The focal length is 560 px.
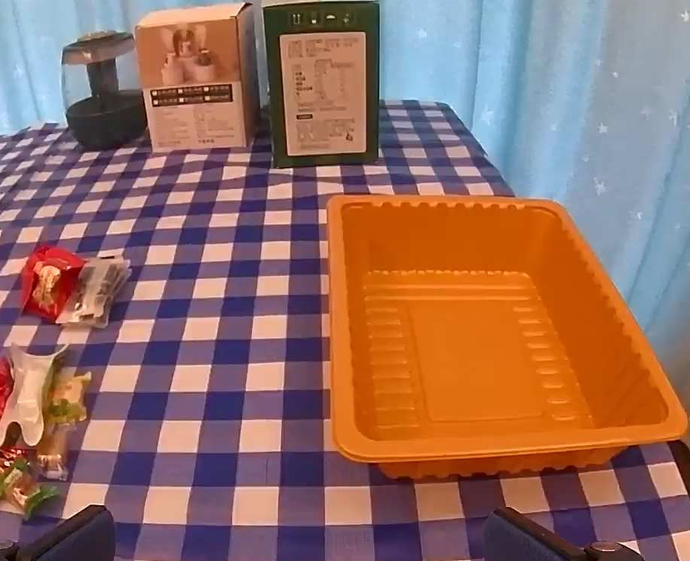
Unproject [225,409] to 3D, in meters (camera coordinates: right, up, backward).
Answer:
(-0.083, -0.090, -0.382)

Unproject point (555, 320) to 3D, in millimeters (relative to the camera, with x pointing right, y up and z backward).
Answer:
(178, -29, -455)

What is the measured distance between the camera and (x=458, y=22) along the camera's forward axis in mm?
833

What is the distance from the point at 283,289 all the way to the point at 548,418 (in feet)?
0.806

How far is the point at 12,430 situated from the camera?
1.077ft

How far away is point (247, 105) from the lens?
0.730m

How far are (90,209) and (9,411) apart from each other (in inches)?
12.81

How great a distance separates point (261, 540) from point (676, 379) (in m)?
1.279

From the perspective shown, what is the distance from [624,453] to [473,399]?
11.8cm

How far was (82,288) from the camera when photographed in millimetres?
462

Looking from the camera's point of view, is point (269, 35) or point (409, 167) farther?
point (409, 167)

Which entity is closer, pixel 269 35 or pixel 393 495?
pixel 393 495

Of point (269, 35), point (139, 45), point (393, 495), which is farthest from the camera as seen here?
point (139, 45)

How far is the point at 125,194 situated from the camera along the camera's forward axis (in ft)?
2.087

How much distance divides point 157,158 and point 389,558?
59.7 cm

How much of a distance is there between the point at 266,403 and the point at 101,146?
551mm

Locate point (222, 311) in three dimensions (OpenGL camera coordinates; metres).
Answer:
(-0.102, -0.025, -0.467)

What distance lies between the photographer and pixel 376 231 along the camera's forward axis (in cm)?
49.6

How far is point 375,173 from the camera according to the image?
0.664m

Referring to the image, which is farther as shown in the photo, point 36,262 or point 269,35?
point 269,35

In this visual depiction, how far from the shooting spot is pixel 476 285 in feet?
1.632

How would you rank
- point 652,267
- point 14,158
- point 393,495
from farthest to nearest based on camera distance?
1. point 652,267
2. point 14,158
3. point 393,495

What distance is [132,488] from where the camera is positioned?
0.324m
